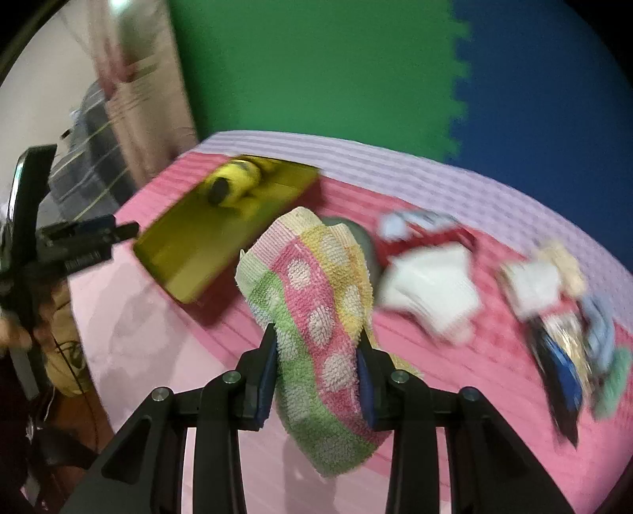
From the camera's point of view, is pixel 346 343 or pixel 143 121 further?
pixel 143 121

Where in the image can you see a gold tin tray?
[174, 253]

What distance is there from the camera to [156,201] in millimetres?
426

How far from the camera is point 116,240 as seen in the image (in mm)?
168

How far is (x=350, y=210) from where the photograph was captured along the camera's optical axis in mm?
323

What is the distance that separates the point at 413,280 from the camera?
0.200m

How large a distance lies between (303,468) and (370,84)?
550 millimetres

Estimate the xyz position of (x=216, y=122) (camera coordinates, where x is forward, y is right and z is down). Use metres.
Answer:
(0.646, -0.327, -0.475)

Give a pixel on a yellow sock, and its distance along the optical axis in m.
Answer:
[234, 184], 0.343 m

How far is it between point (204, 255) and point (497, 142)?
494mm

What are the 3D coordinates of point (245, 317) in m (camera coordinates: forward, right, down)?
(0.246, -0.074, 0.052)

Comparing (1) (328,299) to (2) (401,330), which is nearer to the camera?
(1) (328,299)

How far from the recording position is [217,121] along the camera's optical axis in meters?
0.636

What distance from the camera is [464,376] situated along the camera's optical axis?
0.179m

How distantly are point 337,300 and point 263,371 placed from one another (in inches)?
1.86

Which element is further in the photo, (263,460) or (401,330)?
(401,330)

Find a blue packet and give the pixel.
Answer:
[562,364]

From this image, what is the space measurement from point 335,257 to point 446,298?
0.127 metres

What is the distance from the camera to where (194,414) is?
6.3 cm

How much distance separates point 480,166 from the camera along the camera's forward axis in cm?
33.5
